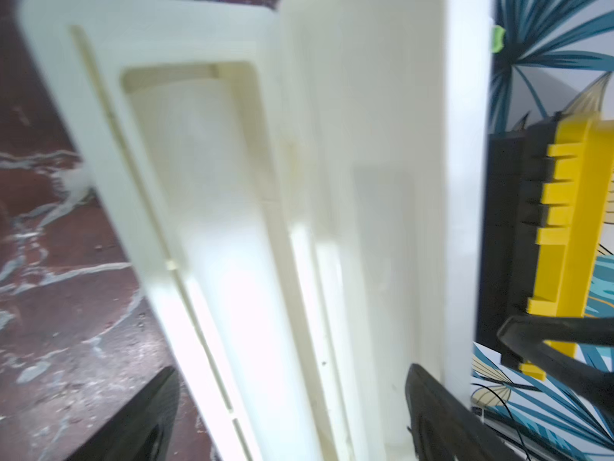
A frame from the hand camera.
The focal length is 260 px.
- range to the surface at (83, 409): 14.6cm
- distance camera to the surface at (35, 71): 11.5cm
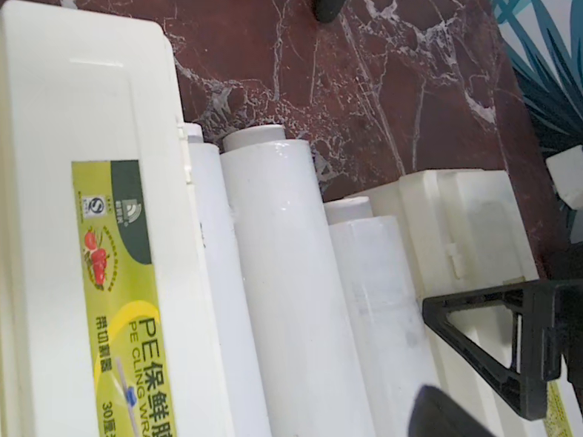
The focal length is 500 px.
- range to the surface at (84, 92): 17.8cm
- distance camera to the surface at (310, 321): 29.9cm
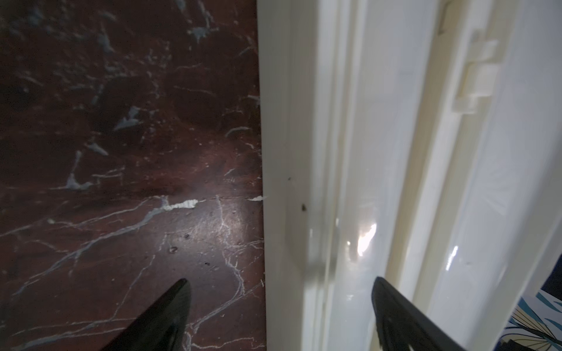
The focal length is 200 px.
- range to the surface at (235, 26): 11.7cm
- distance camera to the surface at (235, 249): 15.9cm
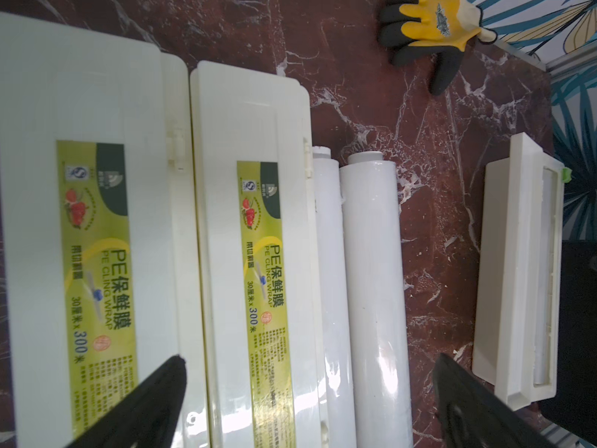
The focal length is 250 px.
- range to the surface at (299, 410): 18.8cm
- distance camera to the surface at (441, 406): 8.7cm
